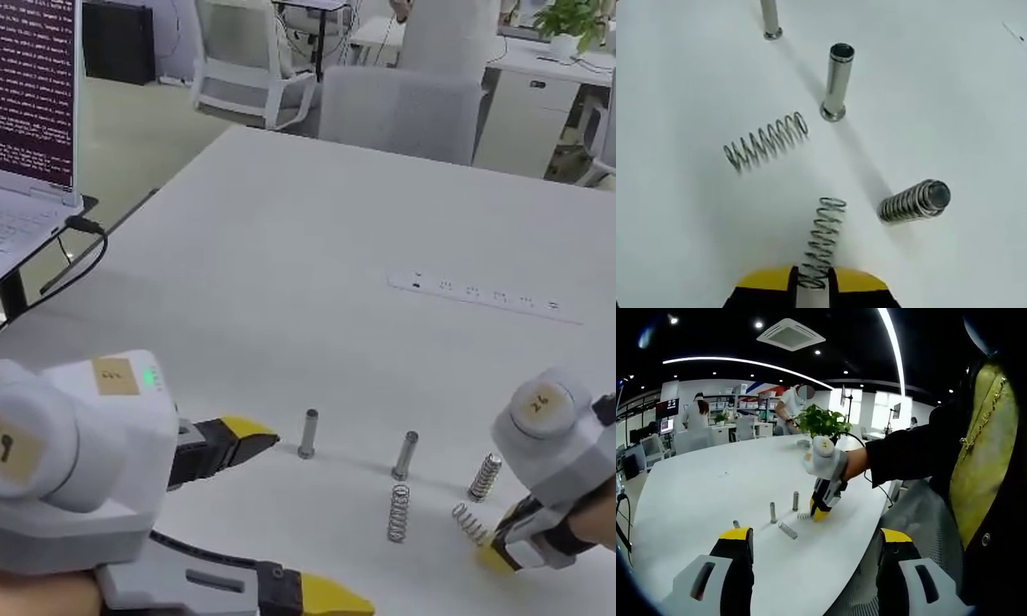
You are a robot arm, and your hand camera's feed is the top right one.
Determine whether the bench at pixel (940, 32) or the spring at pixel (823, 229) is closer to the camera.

spring

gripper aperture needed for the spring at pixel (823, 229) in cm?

1.5

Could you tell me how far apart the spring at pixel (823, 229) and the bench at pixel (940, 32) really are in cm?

23.0

